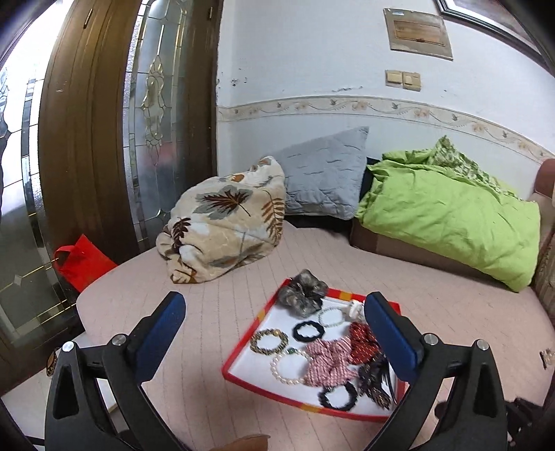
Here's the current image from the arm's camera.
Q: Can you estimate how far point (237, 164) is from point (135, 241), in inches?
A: It comes to 29.7 inches.
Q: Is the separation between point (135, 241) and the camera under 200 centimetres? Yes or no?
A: yes
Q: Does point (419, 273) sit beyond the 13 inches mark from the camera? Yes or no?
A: yes
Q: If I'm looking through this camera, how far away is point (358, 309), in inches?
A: Depth: 13.8 inches.
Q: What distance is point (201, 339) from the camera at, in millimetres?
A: Close to 325 millimetres.
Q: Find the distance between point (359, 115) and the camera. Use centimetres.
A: About 82.4 centimetres.
